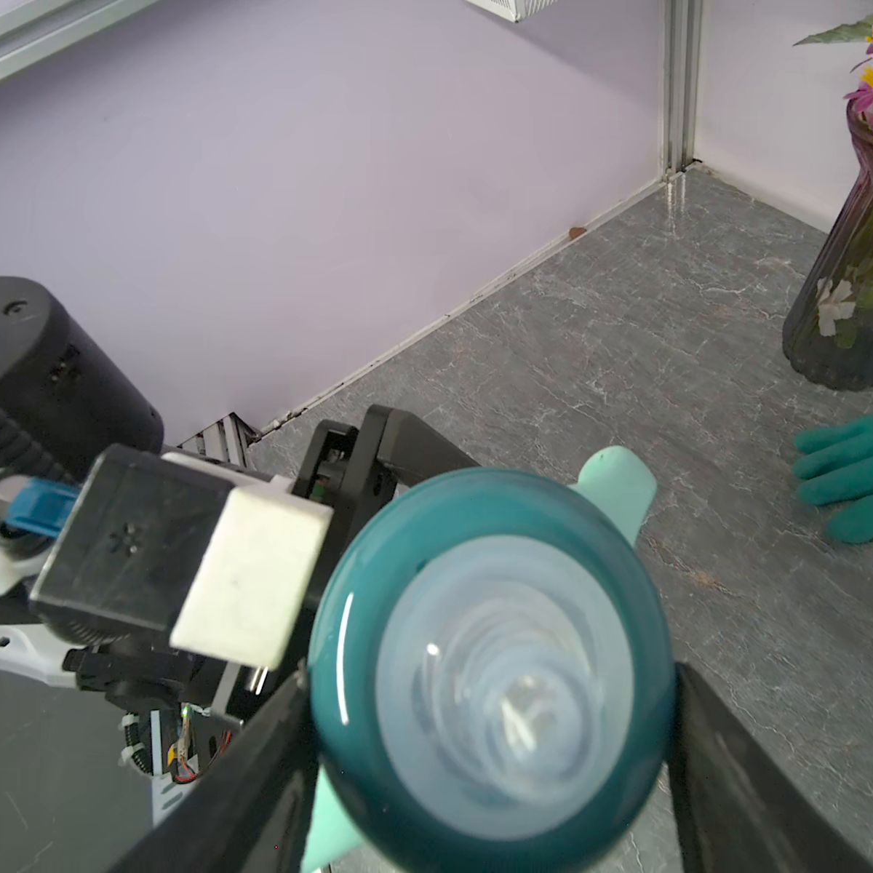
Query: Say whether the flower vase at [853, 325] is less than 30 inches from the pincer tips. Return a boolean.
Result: true
